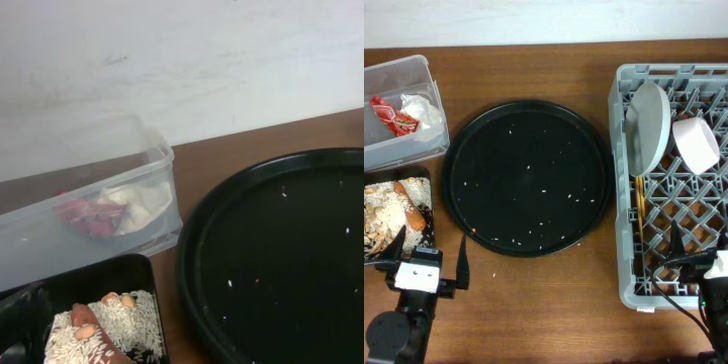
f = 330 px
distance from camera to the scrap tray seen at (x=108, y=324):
11.7 inches
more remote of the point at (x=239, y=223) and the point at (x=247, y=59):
the point at (x=247, y=59)
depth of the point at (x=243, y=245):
13.7 inches
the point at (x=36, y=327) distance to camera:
3.6 inches
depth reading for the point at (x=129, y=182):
11.9 inches
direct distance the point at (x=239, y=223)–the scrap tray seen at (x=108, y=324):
6.8 inches
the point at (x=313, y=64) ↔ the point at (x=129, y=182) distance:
17.8 inches
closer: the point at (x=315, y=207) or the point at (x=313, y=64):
the point at (x=315, y=207)
